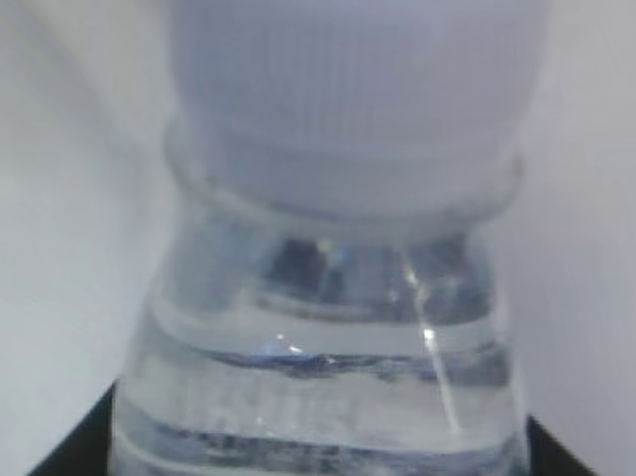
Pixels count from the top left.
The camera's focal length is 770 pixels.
Q1. Camera distance of the point at (482, 319) in mm? Reply in plain English.
A1. Roughly 219 millimeters.

Q2. how far the point at (267, 249) from the point at (532, 396)
I need it in mm. Reply in plain English.
A2. My estimate is 91 millimeters.

Q3. Let me know the depth of the point at (559, 92). I need it in mm. Reply in plain English.
A3. The depth is 196 millimeters.

Q4. whether the point at (501, 391) is farther from the viewer than the point at (564, 109)
Write 1 for yes and 0 for no.
A4. 1

